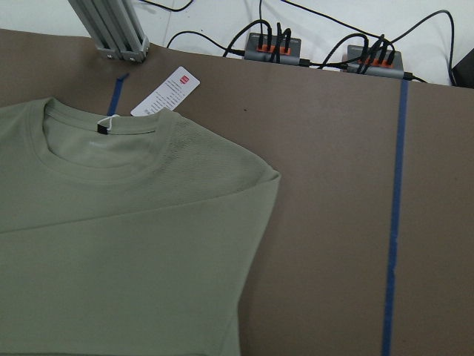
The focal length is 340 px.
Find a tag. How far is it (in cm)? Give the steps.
Location: (168, 96)
Edge pixels: (147, 114), (191, 74)
Size in the image = √((191 - 147)² + (114 - 74)²) = 59 px
Physical size ≈ 8.5 cm
Distance from the camera = focal length · physical size / size in the image = 340 · 8.5 / 59 = 49.0 cm
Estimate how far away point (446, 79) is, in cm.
59.8
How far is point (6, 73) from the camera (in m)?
0.496
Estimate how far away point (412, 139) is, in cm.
46.4
